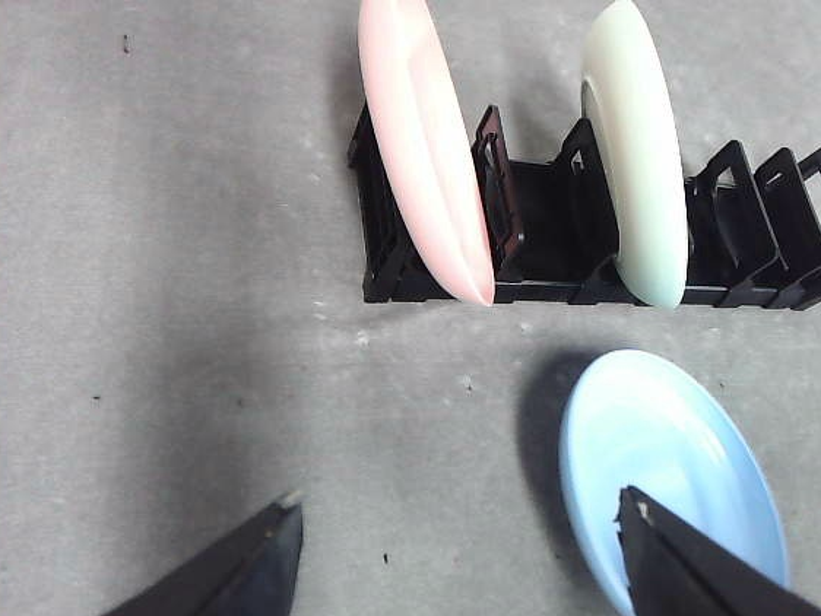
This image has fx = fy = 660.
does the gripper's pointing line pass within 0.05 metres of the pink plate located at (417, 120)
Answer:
No
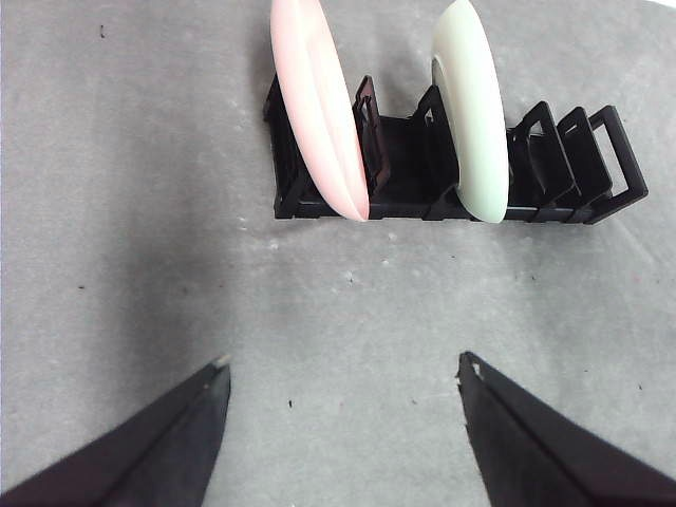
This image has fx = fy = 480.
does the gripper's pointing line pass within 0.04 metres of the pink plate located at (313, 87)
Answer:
No
